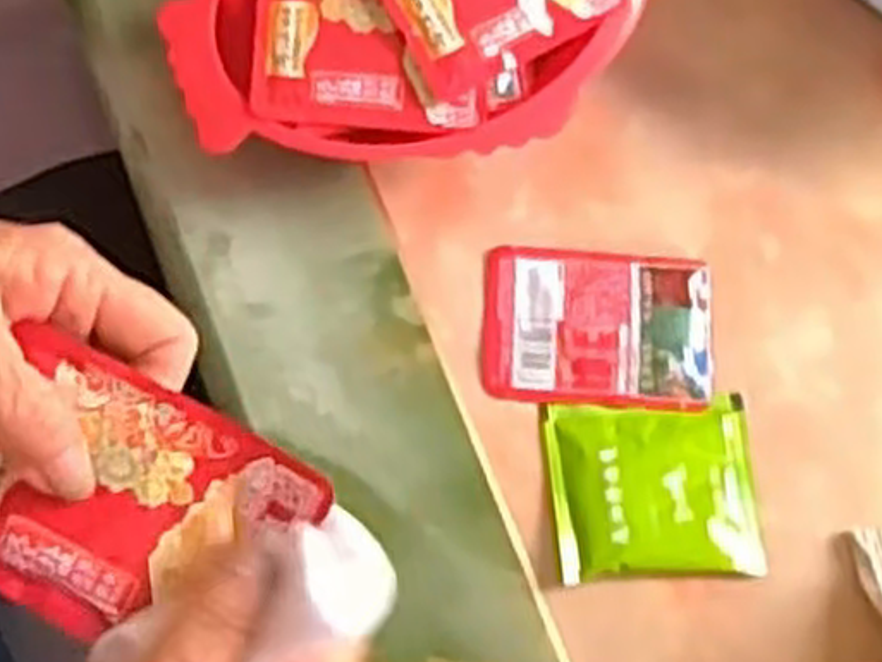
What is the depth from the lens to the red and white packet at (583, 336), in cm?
59.5
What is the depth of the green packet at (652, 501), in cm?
57.1
